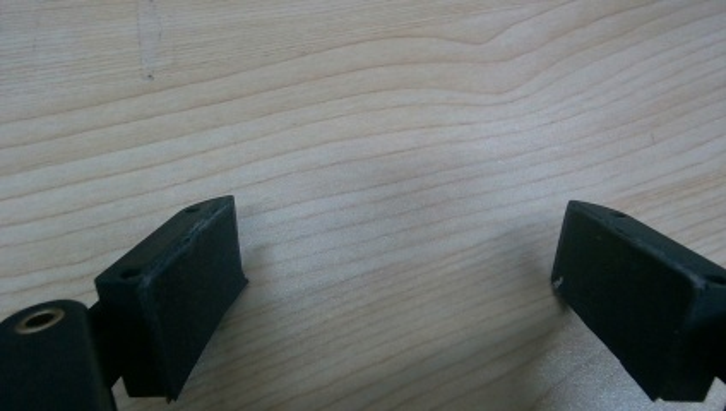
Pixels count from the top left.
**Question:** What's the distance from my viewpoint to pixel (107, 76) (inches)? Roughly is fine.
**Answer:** Approx. 5 in.

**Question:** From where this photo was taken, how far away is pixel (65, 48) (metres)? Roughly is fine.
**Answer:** Approx. 0.14 m.

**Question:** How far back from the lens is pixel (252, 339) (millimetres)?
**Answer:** Approx. 93 mm.

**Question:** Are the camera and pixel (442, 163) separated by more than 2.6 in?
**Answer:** Yep.

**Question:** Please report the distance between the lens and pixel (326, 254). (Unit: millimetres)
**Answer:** Approx. 103 mm.

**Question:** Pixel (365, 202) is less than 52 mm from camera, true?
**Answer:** Nope.

